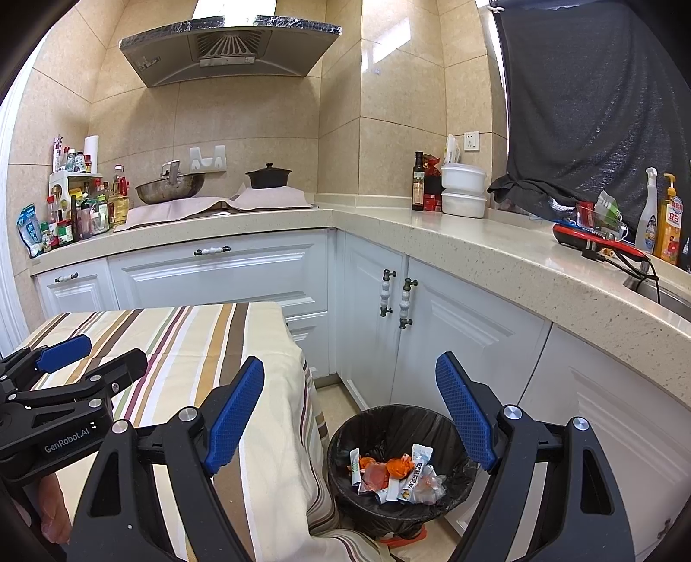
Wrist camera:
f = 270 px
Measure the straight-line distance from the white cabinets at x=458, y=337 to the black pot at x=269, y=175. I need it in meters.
0.909 meters
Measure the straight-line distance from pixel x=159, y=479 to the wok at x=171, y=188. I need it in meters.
0.928 meters
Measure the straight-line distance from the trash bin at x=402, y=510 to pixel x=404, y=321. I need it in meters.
0.389 meters
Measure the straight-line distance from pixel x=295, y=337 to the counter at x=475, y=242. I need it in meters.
0.772 meters
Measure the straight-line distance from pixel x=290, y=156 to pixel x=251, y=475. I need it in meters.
1.376 meters
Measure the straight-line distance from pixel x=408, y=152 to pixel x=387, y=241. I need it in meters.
0.623 meters
